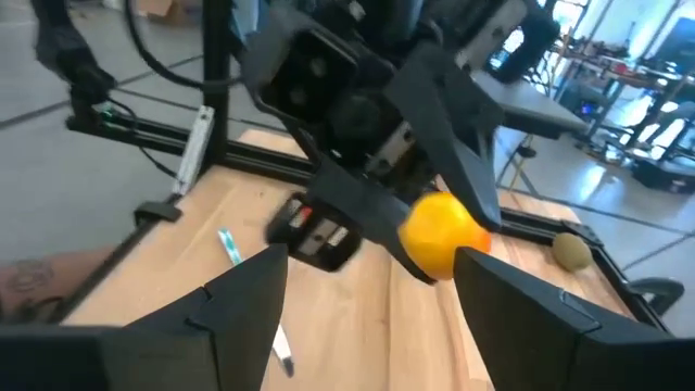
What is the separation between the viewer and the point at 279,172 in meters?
0.646

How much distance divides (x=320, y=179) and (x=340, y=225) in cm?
2.8

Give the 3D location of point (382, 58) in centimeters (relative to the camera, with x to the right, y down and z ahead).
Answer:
(2.0, -7.4, 18.5)

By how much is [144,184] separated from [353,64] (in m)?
2.071

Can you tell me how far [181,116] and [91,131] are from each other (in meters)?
2.396

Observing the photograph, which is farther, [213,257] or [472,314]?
[213,257]

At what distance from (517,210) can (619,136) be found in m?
4.223

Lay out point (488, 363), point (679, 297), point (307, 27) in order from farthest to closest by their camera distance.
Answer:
point (679, 297)
point (307, 27)
point (488, 363)

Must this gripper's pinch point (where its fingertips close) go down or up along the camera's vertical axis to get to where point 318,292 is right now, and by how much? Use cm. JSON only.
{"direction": "down", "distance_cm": 10.3}

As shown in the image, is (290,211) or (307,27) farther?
(290,211)

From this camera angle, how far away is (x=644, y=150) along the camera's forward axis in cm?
370.4

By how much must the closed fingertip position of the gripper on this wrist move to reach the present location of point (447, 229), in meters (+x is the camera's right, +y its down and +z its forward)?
(0.024, -0.008, 0.009)

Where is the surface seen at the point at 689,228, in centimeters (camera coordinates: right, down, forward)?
(285.9, 25.3, 289.3)

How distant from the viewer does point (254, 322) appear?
77 mm

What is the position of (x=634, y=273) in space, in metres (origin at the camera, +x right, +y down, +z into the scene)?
(1.835, 0.475, 2.200)

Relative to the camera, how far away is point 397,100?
0.514 ft

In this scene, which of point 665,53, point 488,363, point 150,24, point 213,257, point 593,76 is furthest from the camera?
point 150,24

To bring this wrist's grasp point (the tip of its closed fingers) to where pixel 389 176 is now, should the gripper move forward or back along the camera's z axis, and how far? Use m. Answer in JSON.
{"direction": "forward", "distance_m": 0.090}

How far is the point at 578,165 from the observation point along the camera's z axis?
363.4cm

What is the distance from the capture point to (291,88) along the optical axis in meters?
0.171

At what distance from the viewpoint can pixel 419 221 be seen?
125mm

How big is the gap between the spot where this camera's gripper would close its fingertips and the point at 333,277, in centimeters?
37.9

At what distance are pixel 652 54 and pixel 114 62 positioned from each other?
5.457m

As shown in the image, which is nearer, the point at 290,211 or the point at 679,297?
the point at 290,211

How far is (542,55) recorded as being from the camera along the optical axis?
0.174 metres

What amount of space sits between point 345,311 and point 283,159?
348 millimetres

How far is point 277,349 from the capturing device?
0.373 m
